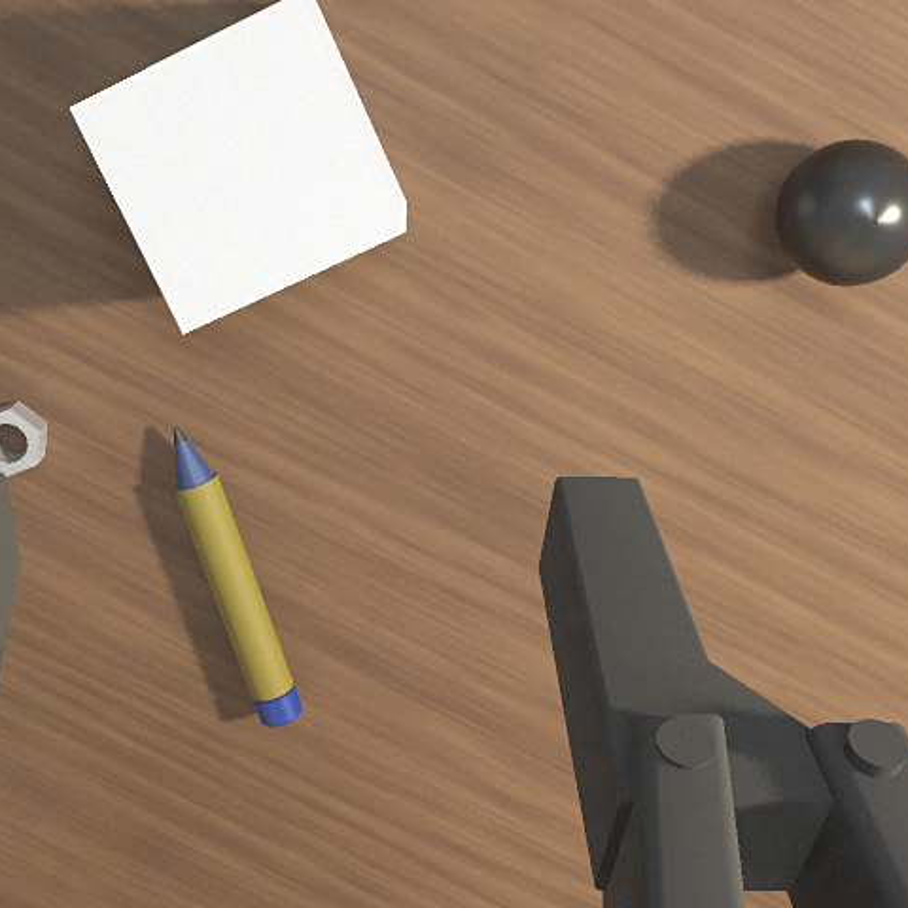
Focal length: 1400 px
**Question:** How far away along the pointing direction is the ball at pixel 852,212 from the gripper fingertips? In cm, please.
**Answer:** 21.2 cm

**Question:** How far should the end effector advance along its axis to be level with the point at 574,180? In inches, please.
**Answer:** 10.0 in

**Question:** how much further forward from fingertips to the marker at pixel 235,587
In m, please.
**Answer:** 0.194 m

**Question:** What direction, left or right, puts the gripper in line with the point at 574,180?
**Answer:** right

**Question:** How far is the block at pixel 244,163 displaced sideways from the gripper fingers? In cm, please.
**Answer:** 1.2 cm left

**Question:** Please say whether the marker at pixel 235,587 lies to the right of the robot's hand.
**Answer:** no

